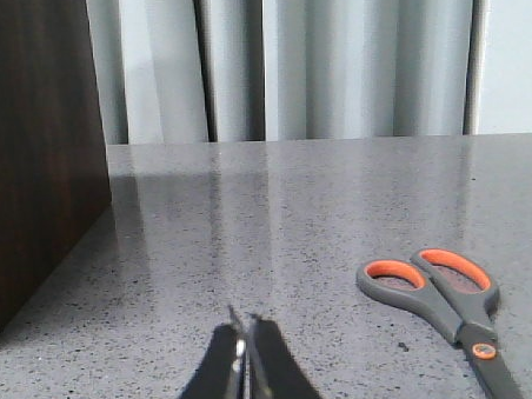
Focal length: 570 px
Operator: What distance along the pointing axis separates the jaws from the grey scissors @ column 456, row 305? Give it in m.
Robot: 0.181 metres
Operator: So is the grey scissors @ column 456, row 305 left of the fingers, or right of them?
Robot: Right
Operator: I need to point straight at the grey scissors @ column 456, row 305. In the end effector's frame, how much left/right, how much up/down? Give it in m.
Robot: Right 0.119 metres, down 0.093 metres
